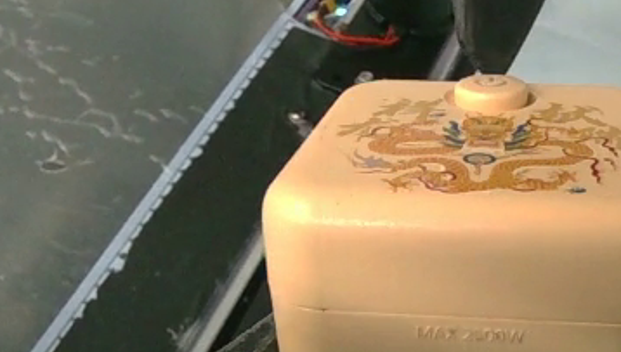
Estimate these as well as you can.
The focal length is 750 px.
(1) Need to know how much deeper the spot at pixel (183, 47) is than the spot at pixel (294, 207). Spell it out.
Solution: Eighteen inches
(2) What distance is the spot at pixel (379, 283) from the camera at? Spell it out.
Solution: Four inches
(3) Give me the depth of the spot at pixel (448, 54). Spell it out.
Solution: Twenty-two inches
